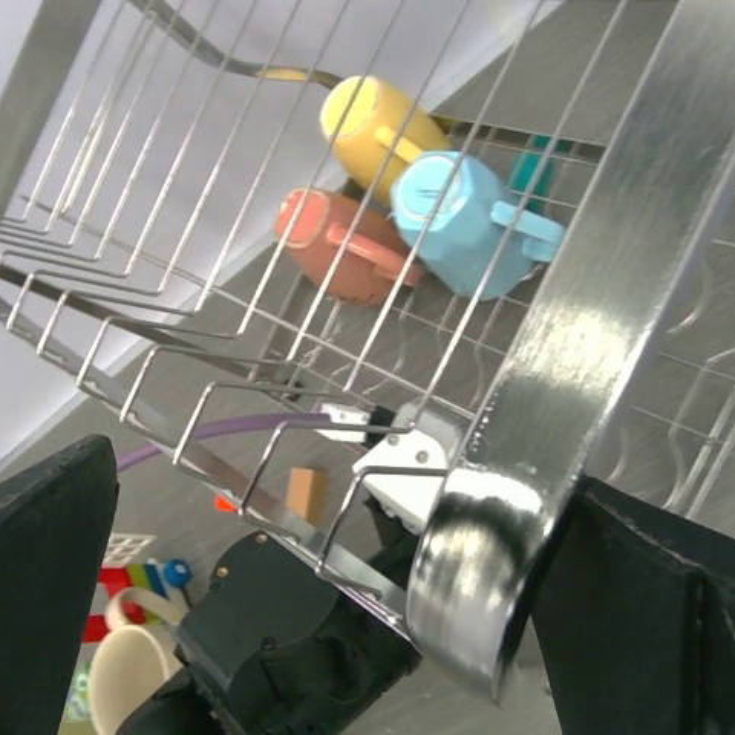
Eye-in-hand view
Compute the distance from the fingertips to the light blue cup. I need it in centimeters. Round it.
The light blue cup is 33 cm away.
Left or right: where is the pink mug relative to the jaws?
Right!
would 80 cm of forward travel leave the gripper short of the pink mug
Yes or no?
no
